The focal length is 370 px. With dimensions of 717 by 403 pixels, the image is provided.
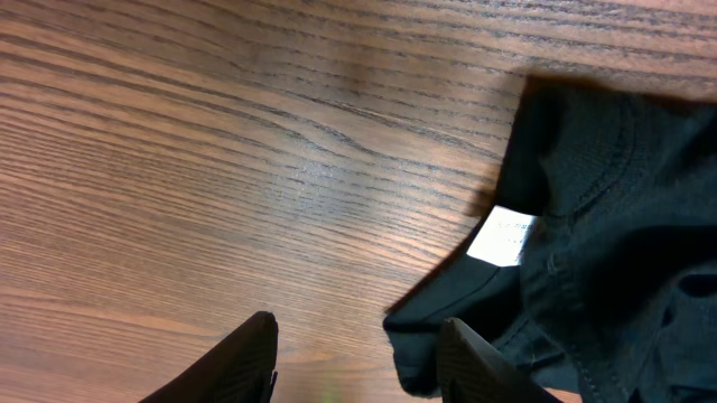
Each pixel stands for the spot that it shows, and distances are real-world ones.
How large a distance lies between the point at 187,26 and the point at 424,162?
8.7cm

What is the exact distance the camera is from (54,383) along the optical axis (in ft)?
0.98

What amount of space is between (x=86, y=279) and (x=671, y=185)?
0.27 m

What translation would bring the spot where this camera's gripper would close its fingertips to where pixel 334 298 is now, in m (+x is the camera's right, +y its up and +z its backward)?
(-0.012, -0.015, -0.092)

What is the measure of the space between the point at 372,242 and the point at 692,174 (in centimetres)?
11.3

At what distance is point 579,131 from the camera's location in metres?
0.11

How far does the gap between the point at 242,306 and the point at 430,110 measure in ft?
0.49

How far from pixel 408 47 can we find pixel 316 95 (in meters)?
0.03

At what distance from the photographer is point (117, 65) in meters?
0.12

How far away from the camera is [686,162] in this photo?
0.381ft

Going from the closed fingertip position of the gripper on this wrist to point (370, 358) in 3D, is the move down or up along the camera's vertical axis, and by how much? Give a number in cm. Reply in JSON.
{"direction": "down", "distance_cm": 6.3}

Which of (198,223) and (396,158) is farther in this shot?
(198,223)

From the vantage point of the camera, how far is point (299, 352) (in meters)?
0.23

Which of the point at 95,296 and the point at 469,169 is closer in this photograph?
the point at 469,169

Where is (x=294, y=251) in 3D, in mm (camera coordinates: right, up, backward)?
(-30, -22, -167)

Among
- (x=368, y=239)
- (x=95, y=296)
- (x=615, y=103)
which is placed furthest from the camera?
(x=95, y=296)

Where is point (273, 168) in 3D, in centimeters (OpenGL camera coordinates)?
(-3.2, 1.3, -13.8)

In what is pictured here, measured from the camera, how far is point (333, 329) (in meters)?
0.21

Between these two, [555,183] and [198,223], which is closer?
[555,183]

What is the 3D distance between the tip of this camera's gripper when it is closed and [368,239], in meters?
0.07

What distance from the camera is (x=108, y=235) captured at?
0.564 feet

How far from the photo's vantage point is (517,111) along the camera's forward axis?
0.377ft

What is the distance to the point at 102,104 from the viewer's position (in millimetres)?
127

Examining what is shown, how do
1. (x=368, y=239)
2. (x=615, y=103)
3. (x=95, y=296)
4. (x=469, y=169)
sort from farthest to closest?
(x=95, y=296), (x=368, y=239), (x=469, y=169), (x=615, y=103)

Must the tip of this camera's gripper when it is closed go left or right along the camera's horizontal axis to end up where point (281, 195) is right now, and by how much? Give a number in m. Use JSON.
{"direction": "left", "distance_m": 0.030}

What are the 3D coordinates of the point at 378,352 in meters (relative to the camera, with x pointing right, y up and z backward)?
(0.011, -0.090, -0.218)
